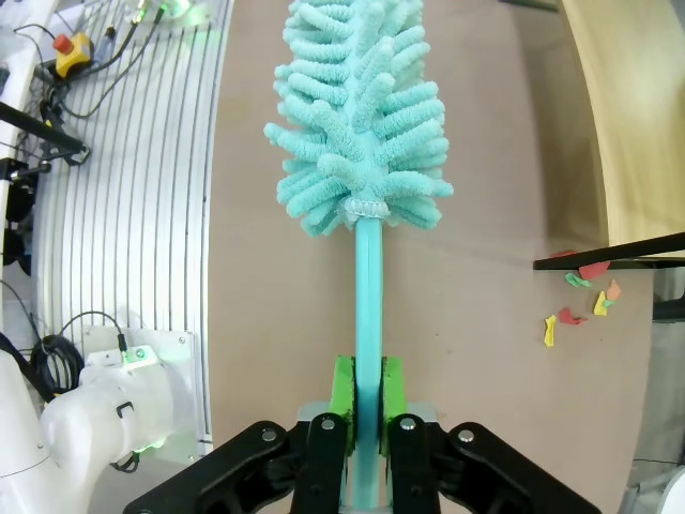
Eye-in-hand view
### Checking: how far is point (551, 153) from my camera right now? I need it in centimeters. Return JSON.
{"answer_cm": 42.7}

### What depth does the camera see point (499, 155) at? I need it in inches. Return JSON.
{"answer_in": 17.1}

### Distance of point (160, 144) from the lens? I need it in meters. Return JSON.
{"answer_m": 0.621}

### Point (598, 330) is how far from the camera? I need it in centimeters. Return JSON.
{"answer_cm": 41.1}

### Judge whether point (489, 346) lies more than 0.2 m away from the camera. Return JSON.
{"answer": true}

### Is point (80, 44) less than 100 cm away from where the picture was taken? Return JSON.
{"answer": true}

